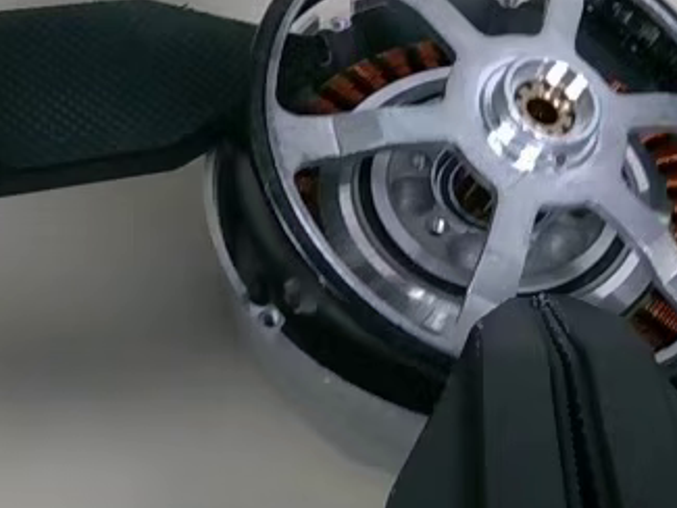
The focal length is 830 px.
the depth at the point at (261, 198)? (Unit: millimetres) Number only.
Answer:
111
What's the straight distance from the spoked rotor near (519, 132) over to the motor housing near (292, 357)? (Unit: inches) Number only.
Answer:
1.7
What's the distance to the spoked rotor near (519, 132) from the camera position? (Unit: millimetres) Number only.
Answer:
107
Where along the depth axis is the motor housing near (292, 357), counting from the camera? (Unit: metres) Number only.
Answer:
0.110
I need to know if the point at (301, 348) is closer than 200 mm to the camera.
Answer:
Yep
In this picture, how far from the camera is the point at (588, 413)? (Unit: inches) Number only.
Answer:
2.7
